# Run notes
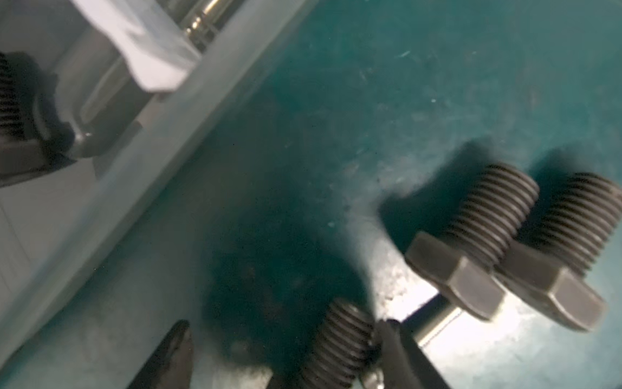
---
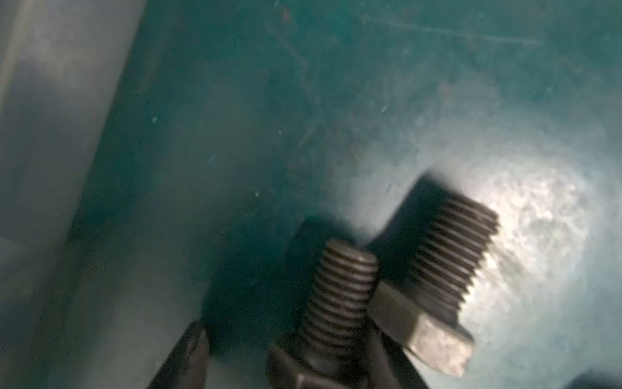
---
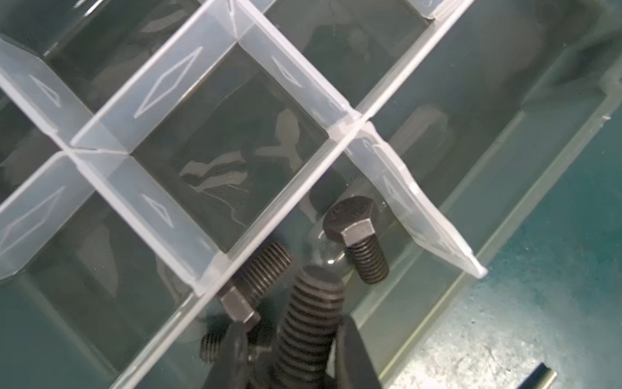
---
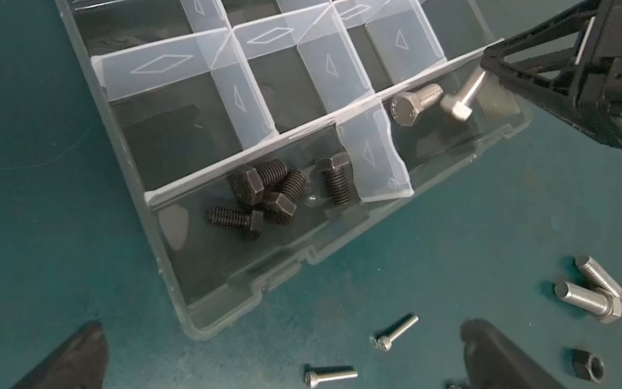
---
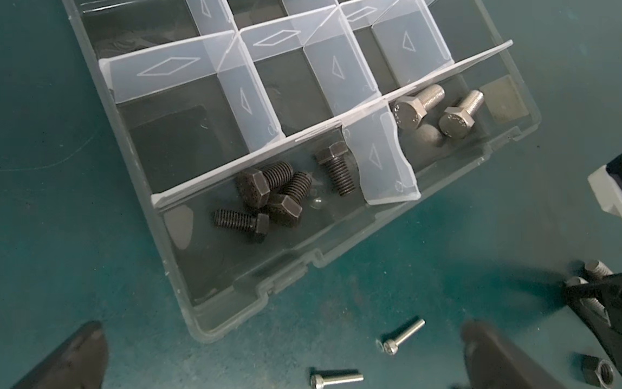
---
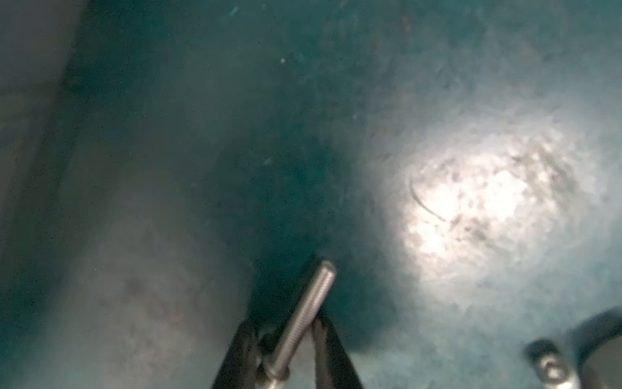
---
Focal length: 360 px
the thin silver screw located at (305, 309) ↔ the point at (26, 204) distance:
7.3 cm
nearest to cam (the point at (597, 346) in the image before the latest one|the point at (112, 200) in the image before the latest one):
The point at (112, 200) in the image before the latest one
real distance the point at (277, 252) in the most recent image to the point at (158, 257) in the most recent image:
3.0 cm
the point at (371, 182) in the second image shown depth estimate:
9.2 cm
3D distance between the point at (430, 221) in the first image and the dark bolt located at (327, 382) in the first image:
4.8 cm
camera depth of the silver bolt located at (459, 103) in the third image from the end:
27.7 cm
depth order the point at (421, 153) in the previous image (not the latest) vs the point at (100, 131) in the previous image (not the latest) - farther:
The point at (421, 153) in the previous image (not the latest)
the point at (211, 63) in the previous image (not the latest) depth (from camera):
21.3 cm
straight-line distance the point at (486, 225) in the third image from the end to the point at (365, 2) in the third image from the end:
19.8 cm
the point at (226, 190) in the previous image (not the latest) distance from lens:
22.8 cm
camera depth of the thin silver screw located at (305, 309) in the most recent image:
9.5 cm
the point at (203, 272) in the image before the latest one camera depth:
21.6 cm
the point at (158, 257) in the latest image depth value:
9.2 cm
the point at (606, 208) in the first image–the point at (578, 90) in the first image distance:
2.9 cm
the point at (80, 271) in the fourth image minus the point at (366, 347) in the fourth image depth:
-6.7 cm
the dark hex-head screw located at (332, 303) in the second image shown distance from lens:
8.8 cm
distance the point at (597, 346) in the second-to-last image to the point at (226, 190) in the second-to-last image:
34.0 cm
